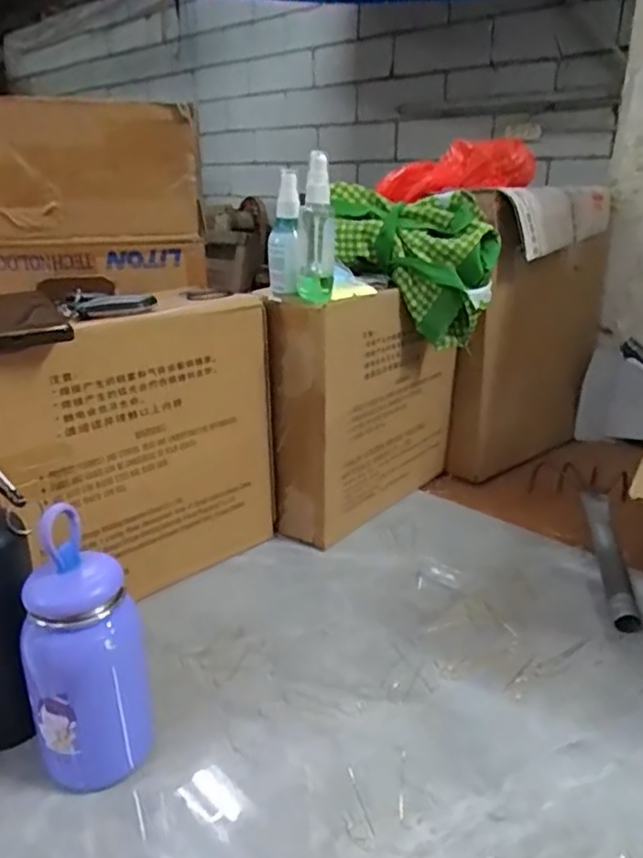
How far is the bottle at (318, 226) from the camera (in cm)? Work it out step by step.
Edges: (319, 151), (314, 304)
Actual size ≈ 14.8 cm
Apparent size = sqrt((319 - 314)^2 + (304 - 151)^2) = 153 px
Focal length ≈ 650 px
Depth = focal length * actual size / apparent size = 650 * 14.8 / 153 = 62.9 cm
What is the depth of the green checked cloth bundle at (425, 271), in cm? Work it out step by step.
Edges: (335, 255), (499, 255)
Actual size ≈ 18.5 cm
Apparent size = 499 - 335 = 164 px
Depth = focal length * actual size / apparent size = 650 * 18.5 / 164 = 73.3 cm
